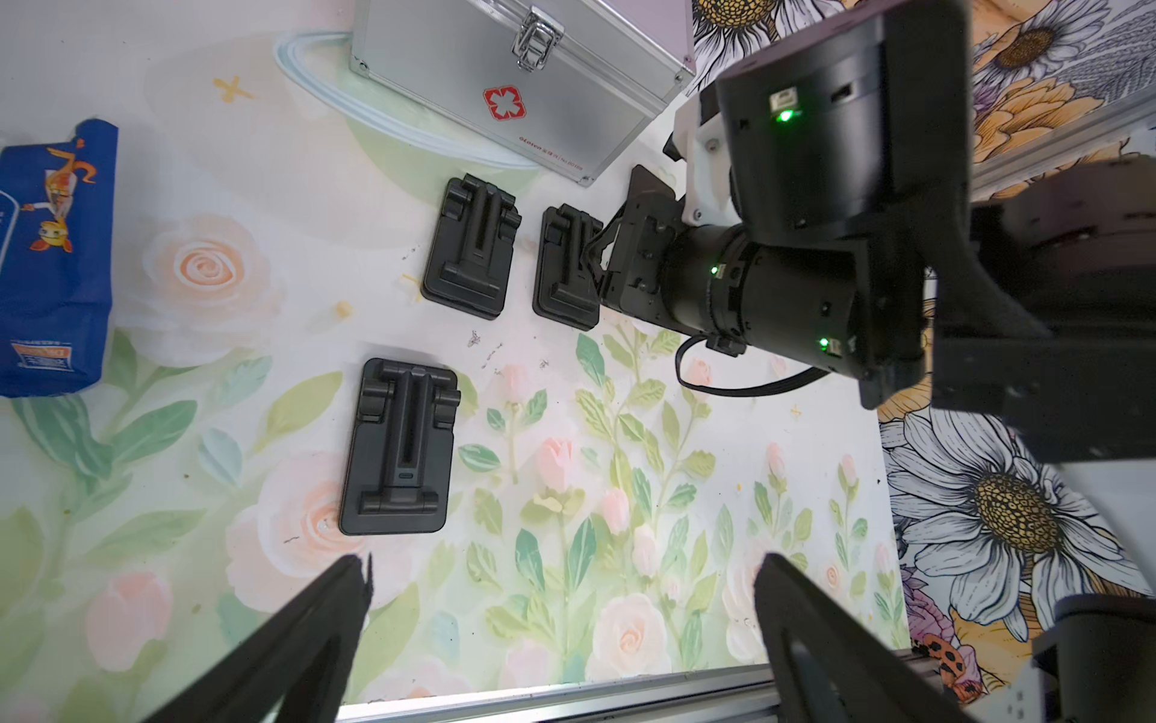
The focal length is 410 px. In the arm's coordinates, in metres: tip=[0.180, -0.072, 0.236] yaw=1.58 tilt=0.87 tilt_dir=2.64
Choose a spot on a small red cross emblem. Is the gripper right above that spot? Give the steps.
Small red cross emblem: at (503, 99)
Where the gripper would land: (407, 506)
Offset right in the image ≈ 0.051 m
Offset up in the image ≈ 0.325 m
Image right, in the arm's axes = (cos(yaw), sin(yaw)) = (cos(1.58), sin(1.58)) = (-0.009, 1.000)
Image up, in the arm's axes = (-sin(yaw), cos(yaw)) = (-1.000, -0.009)
Move = offset right × image right + offset up × image up = 0.051 × (-0.009, 1.000) + 0.325 × (-1.000, -0.009) = (-0.325, 0.048) m
Goal = tip + move = (0.180, -0.072) + (-0.325, 0.048) = (-0.145, -0.024) m
Length of the move = √((-0.325)² + 0.048²) = 0.329 m
Lined up (within 0.02 m)? 0.329 ≥ 0.02, so no
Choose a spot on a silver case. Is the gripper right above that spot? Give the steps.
Silver case: at (435, 49)
Where the gripper would land: (407, 506)
Offset right in the image ≈ -0.013 m (measured in the arm's xy plane; from this camera angle, the point appears right of the landing spot)
Offset up in the image ≈ 0.328 m
Image right, in the arm's axes = (cos(yaw), sin(yaw)) = (cos(1.58), sin(1.58)) = (-0.009, 1.000)
Image up, in the arm's axes = (-sin(yaw), cos(yaw)) = (-1.000, -0.009)
Move = offset right × image right + offset up × image up = -0.013 × (-0.009, 1.000) + 0.328 × (-1.000, -0.009) = (-0.328, -0.016) m
Goal = tip + move = (0.180, -0.072) + (-0.328, -0.016) = (-0.148, -0.088) m
Length of the move = √((-0.328)² + (-0.016)²) = 0.328 m
Lined up (within 0.02 m)? 0.328 ≥ 0.02, so no
